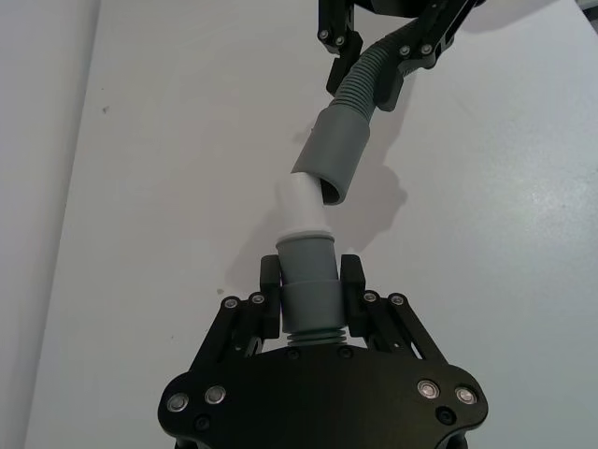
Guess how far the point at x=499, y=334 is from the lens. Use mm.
220
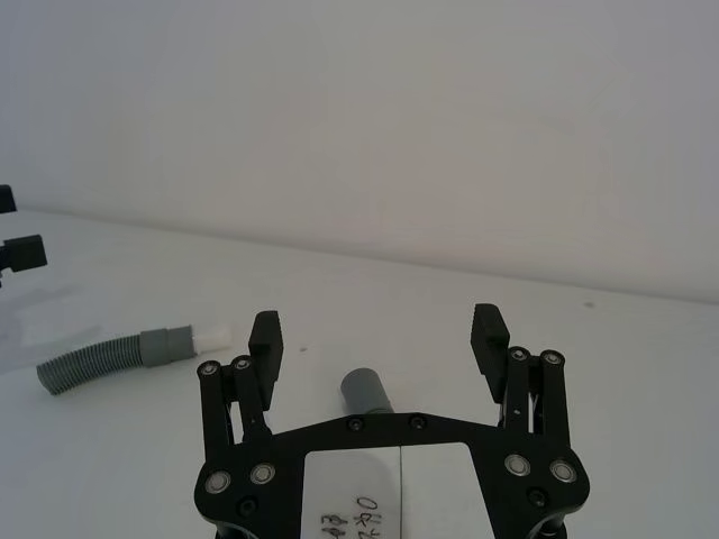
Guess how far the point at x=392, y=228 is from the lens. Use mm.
451
